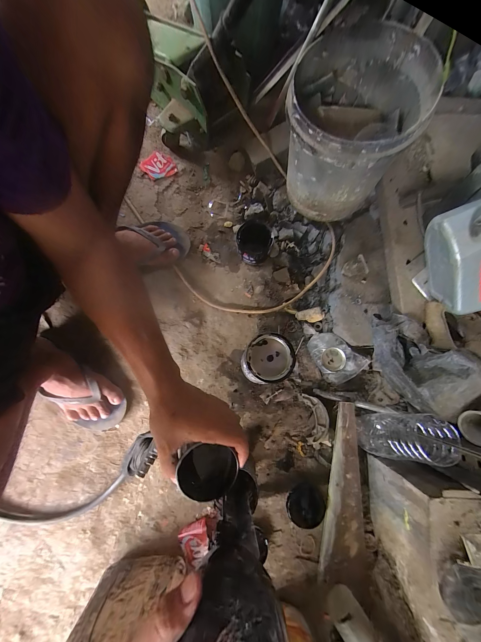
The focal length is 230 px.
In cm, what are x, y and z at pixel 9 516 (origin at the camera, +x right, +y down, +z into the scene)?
(-50.6, 42.8, 49.9)

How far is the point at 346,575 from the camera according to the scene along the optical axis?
47.9 cm

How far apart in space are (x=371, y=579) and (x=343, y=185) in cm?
84.9

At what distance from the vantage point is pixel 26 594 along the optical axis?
0.505 m

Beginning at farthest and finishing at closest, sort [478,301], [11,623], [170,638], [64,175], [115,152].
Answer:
[11,623], [478,301], [115,152], [64,175], [170,638]

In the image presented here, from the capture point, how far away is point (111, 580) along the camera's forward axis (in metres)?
0.451

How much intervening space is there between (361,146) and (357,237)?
0.248m

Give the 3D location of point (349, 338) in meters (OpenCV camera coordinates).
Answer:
(0.278, 0.045, 0.582)

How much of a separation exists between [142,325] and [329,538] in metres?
0.584

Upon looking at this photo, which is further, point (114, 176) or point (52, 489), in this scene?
point (52, 489)

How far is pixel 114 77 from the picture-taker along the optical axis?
0.236 metres

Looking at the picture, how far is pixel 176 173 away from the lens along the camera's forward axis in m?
0.707

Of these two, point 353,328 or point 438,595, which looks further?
point 353,328

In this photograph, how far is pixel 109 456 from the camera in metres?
0.548

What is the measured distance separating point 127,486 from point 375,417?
2.028 ft

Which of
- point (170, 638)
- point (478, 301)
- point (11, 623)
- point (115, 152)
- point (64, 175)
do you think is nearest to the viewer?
point (170, 638)

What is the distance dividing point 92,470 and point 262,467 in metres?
0.403

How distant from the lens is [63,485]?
1.728ft

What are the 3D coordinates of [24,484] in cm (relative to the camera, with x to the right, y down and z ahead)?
(-49.7, 37.4, 52.2)

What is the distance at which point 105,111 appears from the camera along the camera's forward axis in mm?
264

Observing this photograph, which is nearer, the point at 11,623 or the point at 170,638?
the point at 170,638

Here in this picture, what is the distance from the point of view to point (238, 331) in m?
0.632

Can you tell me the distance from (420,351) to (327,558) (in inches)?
18.96
